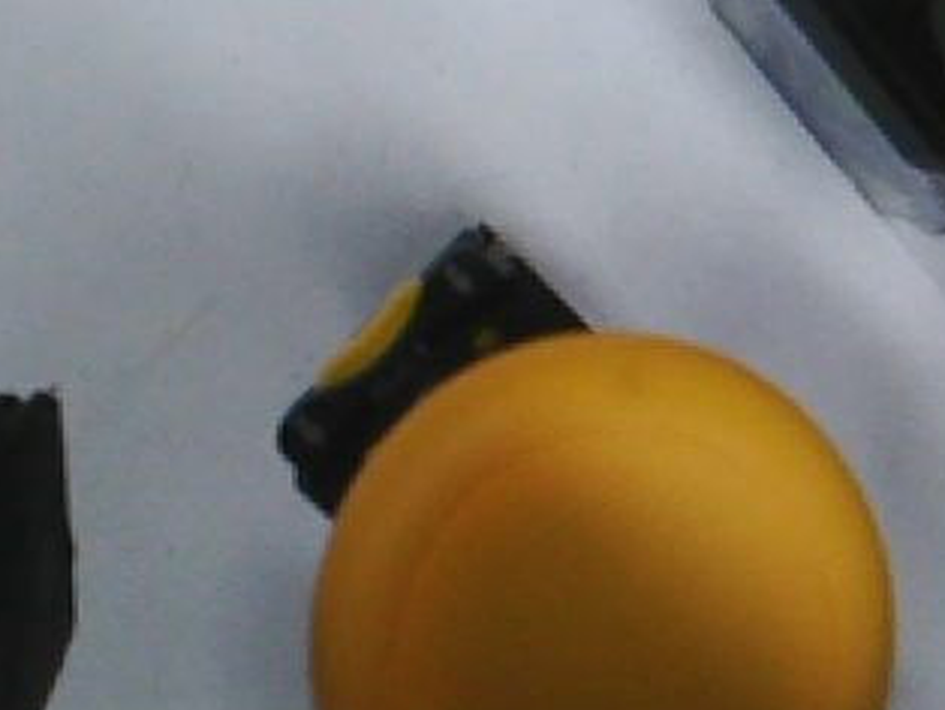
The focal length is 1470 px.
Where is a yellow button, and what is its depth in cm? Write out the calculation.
Position in the image: (603, 612)
Edge pixels: (314, 634), (892, 634)
Apparent span = 892 - 314 = 578 px
Actual span ≈ 3.8 cm
Distance from the camera = focal length · actual span / apparent span = 1470 · 3.8 / 578 = 9.7 cm
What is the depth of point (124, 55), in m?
0.162
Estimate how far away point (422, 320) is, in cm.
13.4
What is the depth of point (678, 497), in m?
0.095
